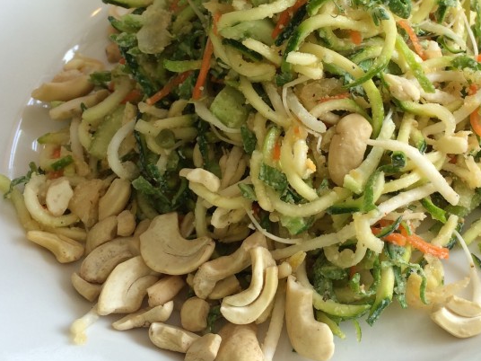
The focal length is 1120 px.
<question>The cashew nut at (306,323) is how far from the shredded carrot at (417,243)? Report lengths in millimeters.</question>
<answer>51</answer>
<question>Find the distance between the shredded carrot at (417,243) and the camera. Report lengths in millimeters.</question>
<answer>395</answer>
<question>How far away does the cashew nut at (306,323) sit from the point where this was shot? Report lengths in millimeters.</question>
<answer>370</answer>
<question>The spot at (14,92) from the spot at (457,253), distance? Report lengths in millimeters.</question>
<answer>185</answer>
